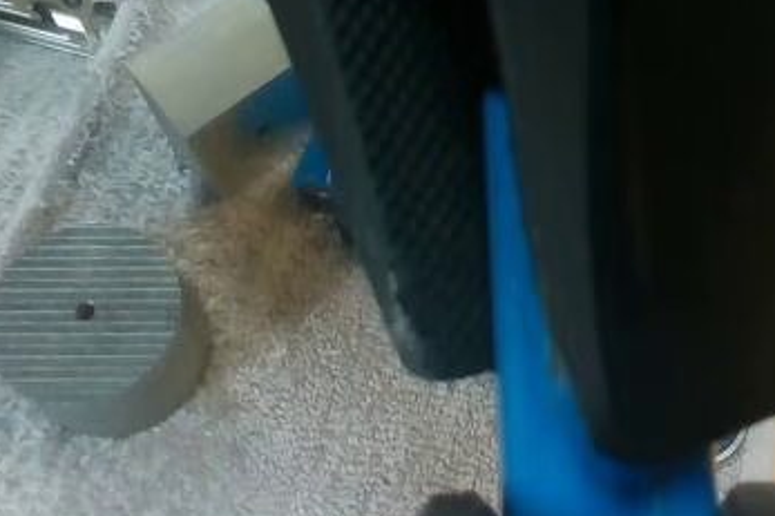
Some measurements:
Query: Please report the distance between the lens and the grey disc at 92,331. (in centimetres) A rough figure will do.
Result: approx. 34 cm
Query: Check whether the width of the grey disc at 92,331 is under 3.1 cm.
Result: no
